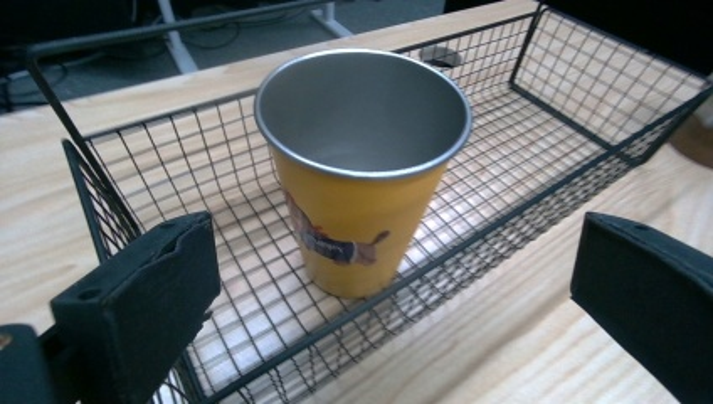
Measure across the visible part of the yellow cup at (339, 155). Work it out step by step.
True size ≈ 9.8 cm
Edges: (296, 237), (394, 55)
Size in the image = √((394 − 296)² + (237 − 55)²) = 207 px
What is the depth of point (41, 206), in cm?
23.8
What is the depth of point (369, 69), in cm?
17.7
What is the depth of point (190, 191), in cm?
25.5
